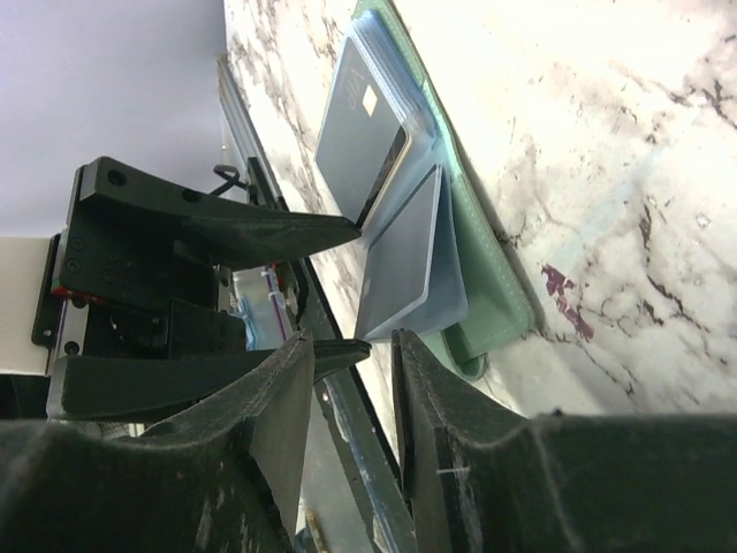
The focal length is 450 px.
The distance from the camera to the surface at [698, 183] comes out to 94 mm.
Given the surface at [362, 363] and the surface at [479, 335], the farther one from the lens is the surface at [362, 363].
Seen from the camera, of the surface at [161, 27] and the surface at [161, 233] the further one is the surface at [161, 27].
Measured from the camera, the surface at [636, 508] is 29 mm away.
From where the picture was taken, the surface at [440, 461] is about 60 mm away.
